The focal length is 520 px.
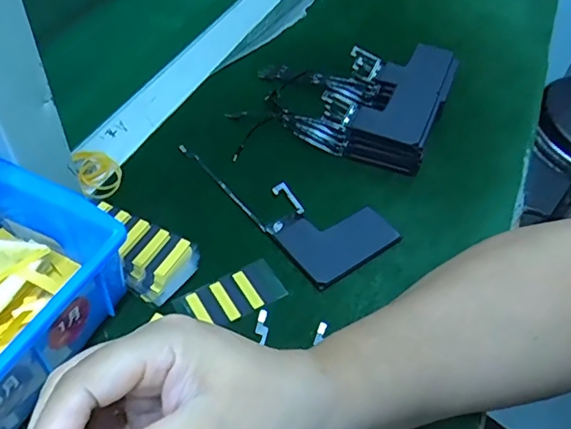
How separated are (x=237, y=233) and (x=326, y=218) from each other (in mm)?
65

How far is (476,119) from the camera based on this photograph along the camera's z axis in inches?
18.49

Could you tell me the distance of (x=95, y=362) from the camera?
0.187 metres

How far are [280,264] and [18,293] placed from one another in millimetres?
160

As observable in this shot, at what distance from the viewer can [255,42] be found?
530 mm

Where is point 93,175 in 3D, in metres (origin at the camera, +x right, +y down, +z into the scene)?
(-0.145, -0.029, 0.392)

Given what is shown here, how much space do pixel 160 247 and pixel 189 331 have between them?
5.85 inches

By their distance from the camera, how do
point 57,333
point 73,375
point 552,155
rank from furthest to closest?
point 552,155
point 57,333
point 73,375

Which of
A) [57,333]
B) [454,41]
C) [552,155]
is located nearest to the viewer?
[57,333]

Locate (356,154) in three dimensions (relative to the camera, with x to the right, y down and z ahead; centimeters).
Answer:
(5.8, -4.9, 42.6)

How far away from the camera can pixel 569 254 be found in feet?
0.936

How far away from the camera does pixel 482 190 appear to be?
43.1 cm

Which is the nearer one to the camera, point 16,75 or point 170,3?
point 16,75

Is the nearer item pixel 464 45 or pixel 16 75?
pixel 16 75

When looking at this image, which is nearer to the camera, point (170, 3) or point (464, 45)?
point (464, 45)

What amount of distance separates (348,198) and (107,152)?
194 mm

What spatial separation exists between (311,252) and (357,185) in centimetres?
8.0

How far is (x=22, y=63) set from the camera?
0.935 ft

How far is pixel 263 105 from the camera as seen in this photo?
0.447 metres

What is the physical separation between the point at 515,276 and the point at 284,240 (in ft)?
0.498

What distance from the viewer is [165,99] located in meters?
0.465

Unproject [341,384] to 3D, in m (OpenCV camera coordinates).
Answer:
(0.024, 0.072, 0.220)

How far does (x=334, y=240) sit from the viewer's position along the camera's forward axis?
36.6 centimetres
